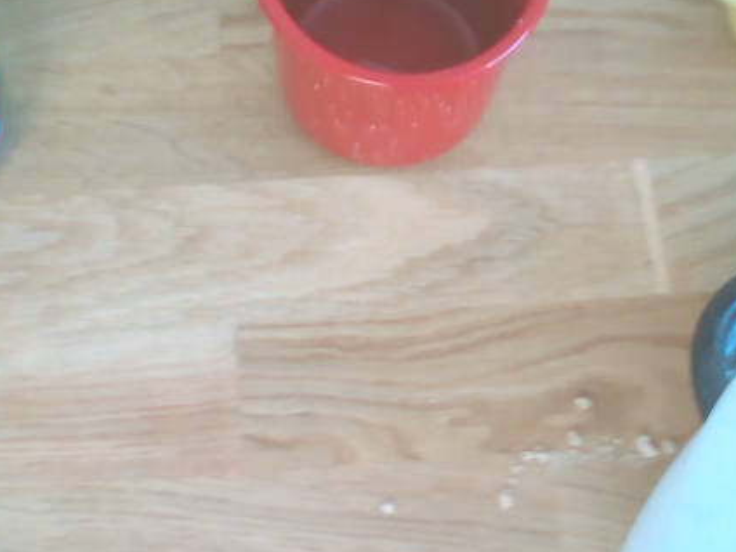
Estimate the camera's range to point [91, 59].
Options: 17 centimeters | 36 centimeters
36 centimeters
60 centimeters — is point [495, 150] closer than that to the camera?
Options: Yes | No
Yes
Please determine how far apart point [103, 32] and point [214, 295] are.
Options: 22 centimeters | 10 centimeters | 5 centimeters
10 centimeters
Give me the range from the camera to point [632, 40].
Options: 55 centimeters | 38 centimeters
38 centimeters
Distance of point [214, 295] from the lens?
Options: 13 centimeters | 34 centimeters | 21 centimeters
34 centimeters
Distance of point [103, 32] from the lens?
Options: 62 centimeters | 103 centimeters | 37 centimeters | 173 centimeters
37 centimeters
how far away is point [99, 40] from the camera in this shot
Options: 37 centimeters | 147 centimeters | 93 centimeters | 58 centimeters
37 centimeters
